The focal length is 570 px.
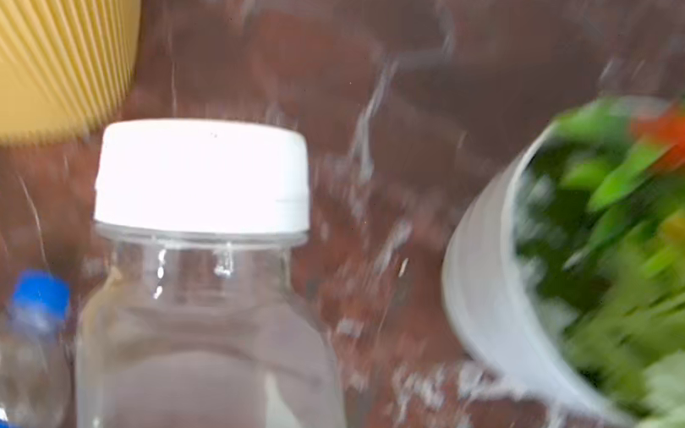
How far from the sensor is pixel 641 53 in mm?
448

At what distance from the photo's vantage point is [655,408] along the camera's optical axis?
0.764ft

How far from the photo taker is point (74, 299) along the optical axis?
12.55 inches

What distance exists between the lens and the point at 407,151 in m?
0.390

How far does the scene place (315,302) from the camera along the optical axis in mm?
355

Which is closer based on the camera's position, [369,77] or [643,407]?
[643,407]

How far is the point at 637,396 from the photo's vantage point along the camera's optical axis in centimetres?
25.2

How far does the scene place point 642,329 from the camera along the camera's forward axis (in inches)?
9.87

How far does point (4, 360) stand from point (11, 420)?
0.031m

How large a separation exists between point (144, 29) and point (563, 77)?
0.947 feet

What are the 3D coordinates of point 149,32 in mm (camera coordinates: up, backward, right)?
(116, -364, -132)

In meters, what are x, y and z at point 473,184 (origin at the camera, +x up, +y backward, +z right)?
(0.019, -0.396, 0.078)

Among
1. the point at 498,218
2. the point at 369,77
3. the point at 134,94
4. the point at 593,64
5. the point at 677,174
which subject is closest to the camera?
the point at 677,174

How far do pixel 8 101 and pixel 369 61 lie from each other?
9.27 inches

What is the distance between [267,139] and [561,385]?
0.219m

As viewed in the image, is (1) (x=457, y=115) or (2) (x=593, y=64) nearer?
(1) (x=457, y=115)

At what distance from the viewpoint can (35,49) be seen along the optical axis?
235mm
